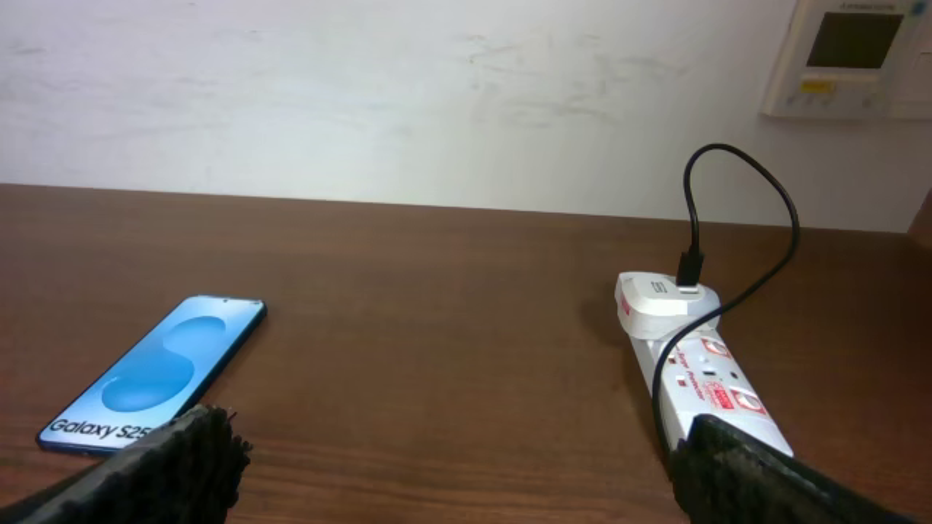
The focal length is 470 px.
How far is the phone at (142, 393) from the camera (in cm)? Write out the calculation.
True size ≈ 15.7 cm
Edge pixels: (79, 452), (245, 299)
Apparent size = √((245 − 79)² + (452 − 299)²) = 226 px
Depth = focal length × true size ÷ apparent size = 470 × 15.7 ÷ 226 = 32.7 cm
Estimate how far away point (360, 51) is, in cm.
54.2
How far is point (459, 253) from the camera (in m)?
0.52
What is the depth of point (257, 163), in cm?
61.3
